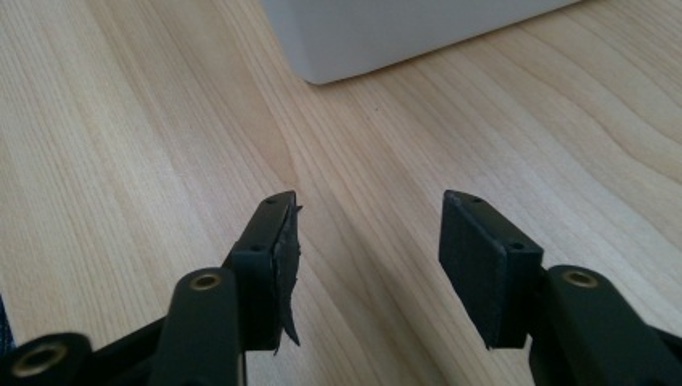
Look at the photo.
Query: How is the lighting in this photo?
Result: Soft and fairly even
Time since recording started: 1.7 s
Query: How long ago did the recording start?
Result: 1.7 s
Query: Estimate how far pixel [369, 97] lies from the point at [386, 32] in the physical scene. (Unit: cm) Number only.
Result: 2.7
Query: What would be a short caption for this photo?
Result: Open gripper over a wooden surface
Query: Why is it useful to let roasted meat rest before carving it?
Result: Resting helps the meat keep more of its juices when it is cut.
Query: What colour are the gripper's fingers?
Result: The gripper's fingers are black.
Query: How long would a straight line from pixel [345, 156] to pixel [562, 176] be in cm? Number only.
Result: 7.8
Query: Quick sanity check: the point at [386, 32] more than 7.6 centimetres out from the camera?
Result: Yes
